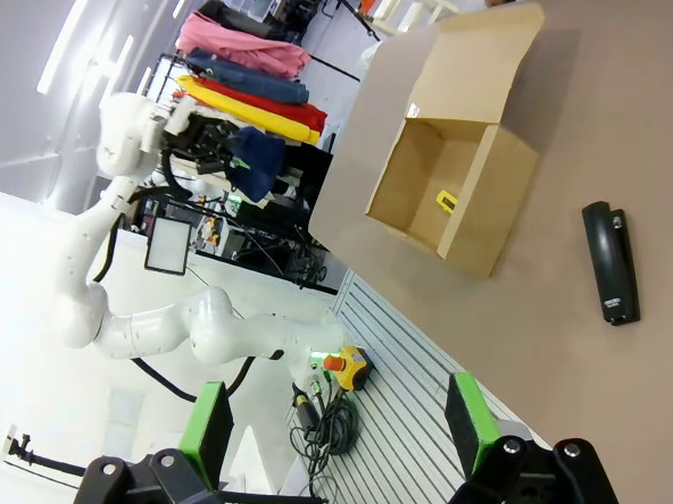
- For this image, determine the depth of pixel (x=547, y=93).
(A) 0.178 m
(B) 0.494 m
(C) 0.107 m
(D) 0.296 m
- B
- How far away from the viewer does pixel (x=528, y=497) sit?
(A) 0.186 m
(B) 0.086 m
- B
- Which is nearest the camera out of pixel (x=97, y=380) and pixel (x=293, y=147)?
(A) pixel (x=293, y=147)
(B) pixel (x=97, y=380)
- B
- Give me the range from the camera to pixel (x=482, y=494).
(A) 0.077 m
(B) 0.129 m
- A
- Estimate how far from the lens pixel (x=592, y=35) is.
(A) 0.602 m
(B) 0.305 m
(C) 0.429 m
- C
- What's the spatial distance between pixel (x=592, y=35) and pixel (x=528, y=497)?
(A) 1.221 m
(B) 1.769 m
(C) 0.843 m
(D) 0.582 m
- D
- What depth does the camera see pixel (x=144, y=339) at?
(A) 0.489 m
(B) 2.682 m
(C) 1.521 m
(D) 0.863 m
- D
- From pixel (x=293, y=147), how far is pixel (x=482, y=494)?
(A) 0.530 m
(B) 2.131 m
(C) 1.063 m
- B
